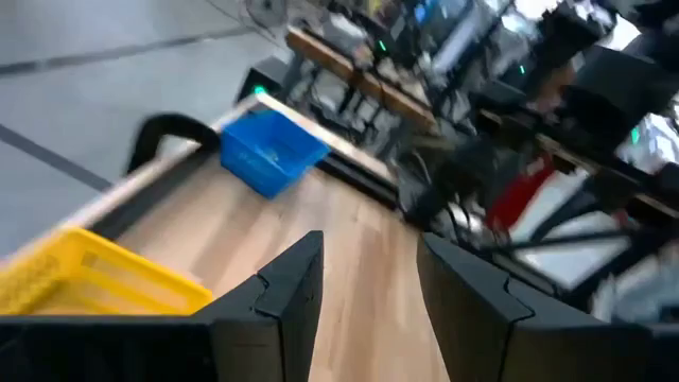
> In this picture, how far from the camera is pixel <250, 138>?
about 20.8 inches
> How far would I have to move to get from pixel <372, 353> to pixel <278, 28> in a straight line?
about 187.4 inches
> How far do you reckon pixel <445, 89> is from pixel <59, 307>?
about 71.7 inches
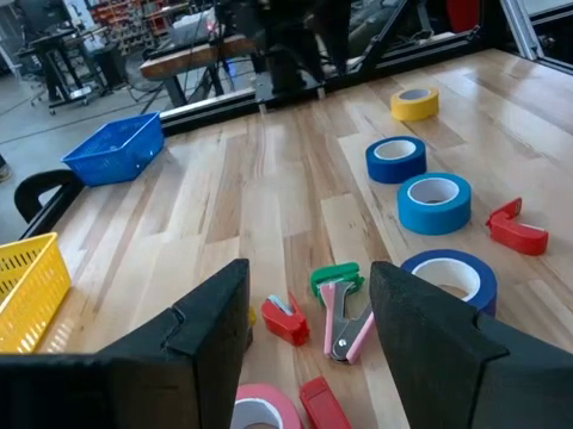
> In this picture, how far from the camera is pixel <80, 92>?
about 185.6 inches
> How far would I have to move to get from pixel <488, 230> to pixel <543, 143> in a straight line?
about 6.2 inches
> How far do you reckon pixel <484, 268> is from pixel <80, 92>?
about 213.9 inches
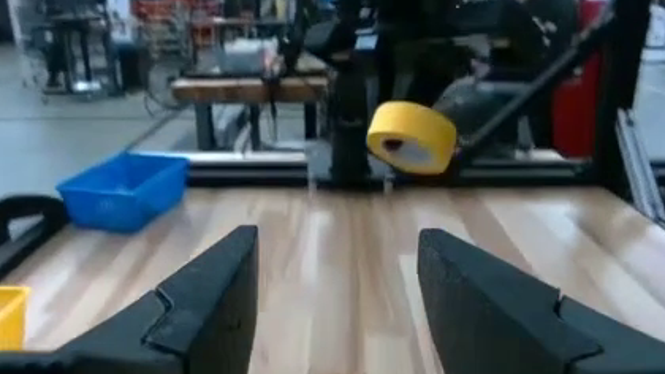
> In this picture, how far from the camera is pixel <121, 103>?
about 193.6 inches
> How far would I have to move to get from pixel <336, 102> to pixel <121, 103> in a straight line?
about 187.1 inches
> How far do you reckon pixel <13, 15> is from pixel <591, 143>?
about 215.7 inches
